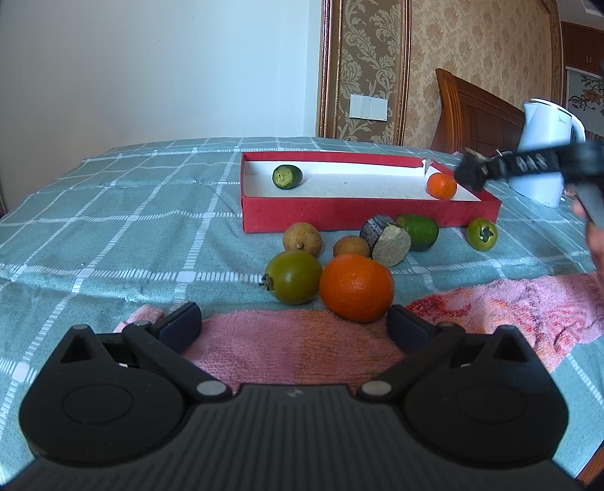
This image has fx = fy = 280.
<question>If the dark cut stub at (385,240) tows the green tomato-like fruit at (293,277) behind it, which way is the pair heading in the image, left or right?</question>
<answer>right</answer>
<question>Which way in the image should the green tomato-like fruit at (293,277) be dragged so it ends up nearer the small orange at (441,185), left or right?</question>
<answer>right</answer>
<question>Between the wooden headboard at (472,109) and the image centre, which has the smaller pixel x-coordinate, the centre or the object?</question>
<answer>the centre</answer>
